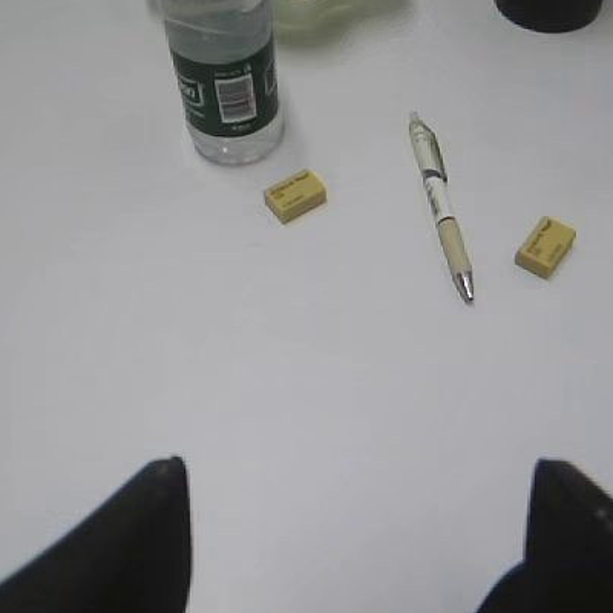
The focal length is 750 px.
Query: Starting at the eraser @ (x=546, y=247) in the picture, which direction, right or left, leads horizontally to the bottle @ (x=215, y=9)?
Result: left
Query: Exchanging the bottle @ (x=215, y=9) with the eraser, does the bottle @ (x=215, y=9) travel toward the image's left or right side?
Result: right
